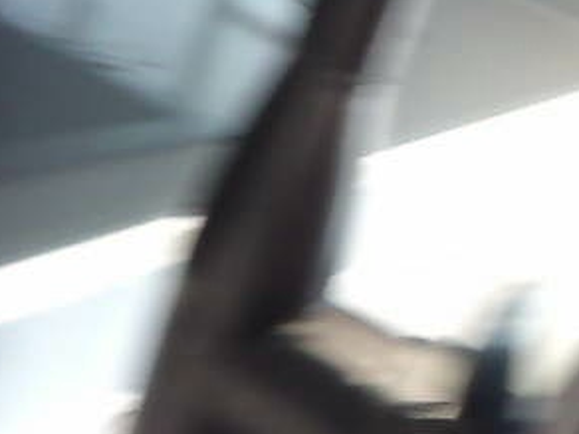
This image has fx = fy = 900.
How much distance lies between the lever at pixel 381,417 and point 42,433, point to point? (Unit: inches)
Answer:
5.2 in
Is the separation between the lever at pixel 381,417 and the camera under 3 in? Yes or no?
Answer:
no
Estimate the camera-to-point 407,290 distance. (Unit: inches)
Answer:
16.7 in
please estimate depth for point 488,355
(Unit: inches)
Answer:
6.3 in
